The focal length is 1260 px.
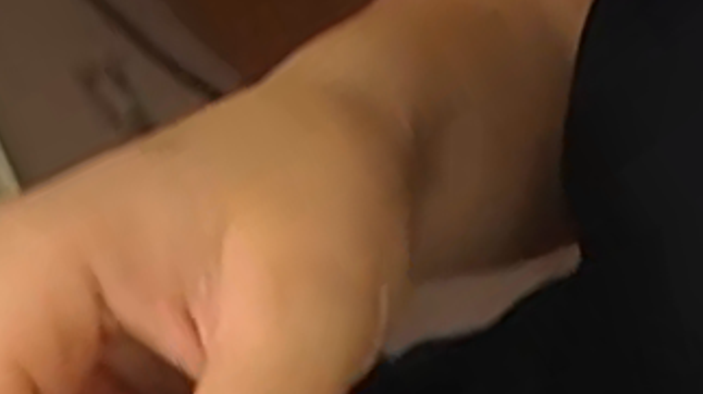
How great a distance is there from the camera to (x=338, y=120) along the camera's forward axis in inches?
9.28

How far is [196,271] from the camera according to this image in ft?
0.665

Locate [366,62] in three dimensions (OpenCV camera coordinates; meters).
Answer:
(0.003, -0.028, 0.265)

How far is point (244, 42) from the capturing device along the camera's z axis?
1.683 metres

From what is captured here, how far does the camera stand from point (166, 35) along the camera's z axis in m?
1.639

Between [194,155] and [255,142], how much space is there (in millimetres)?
13

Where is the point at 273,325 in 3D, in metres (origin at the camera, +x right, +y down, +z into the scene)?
(-0.012, 0.020, 0.192)

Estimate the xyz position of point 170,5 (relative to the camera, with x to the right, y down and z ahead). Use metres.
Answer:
(-0.233, -0.247, 1.625)

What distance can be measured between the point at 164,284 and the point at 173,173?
0.020 metres

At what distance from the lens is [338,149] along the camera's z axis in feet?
0.735

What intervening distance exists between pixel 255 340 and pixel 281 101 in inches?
2.58

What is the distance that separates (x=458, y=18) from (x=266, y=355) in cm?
14.6

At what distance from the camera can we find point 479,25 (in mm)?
317

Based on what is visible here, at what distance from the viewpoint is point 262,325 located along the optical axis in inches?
7.56

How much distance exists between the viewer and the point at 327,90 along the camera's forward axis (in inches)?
9.78

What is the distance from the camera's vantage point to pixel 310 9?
167.7 centimetres
